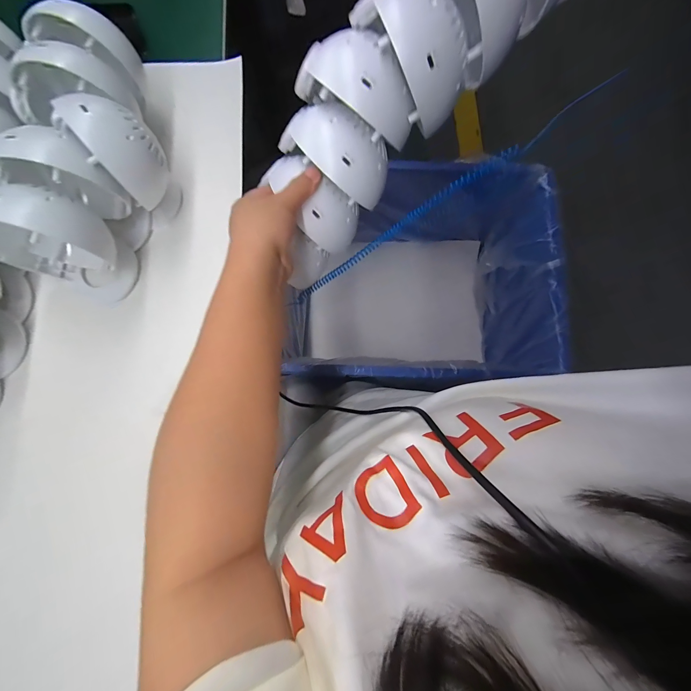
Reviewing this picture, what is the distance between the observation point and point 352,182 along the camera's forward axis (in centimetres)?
28.9

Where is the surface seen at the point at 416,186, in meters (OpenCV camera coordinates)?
(0.144, -0.322, 0.626)

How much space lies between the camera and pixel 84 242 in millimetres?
298

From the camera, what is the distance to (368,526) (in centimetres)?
18.0

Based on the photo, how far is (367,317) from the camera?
848 mm

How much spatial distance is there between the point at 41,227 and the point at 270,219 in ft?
0.692

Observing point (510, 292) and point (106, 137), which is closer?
point (106, 137)

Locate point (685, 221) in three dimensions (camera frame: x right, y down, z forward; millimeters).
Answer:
(401, -147, 366)

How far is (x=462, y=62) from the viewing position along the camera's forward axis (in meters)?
0.247

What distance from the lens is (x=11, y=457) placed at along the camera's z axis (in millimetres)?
346

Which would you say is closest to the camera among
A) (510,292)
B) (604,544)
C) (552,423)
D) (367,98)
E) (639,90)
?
(604,544)

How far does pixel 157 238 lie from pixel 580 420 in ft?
1.506

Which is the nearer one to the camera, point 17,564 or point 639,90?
point 17,564

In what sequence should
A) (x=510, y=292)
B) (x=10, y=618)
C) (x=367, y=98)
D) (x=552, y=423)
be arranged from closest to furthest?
(x=552, y=423) → (x=367, y=98) → (x=10, y=618) → (x=510, y=292)

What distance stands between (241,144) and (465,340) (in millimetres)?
655

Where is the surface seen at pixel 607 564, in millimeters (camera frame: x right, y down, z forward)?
(104, 86, 122)

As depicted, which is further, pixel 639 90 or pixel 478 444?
pixel 639 90

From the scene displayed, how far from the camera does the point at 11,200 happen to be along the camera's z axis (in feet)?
0.860

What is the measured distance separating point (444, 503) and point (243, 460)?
0.412 feet

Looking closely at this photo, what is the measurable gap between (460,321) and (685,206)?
1.549ft

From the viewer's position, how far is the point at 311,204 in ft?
0.958

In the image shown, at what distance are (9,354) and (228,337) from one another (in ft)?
1.098

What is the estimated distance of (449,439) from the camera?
0.202 meters
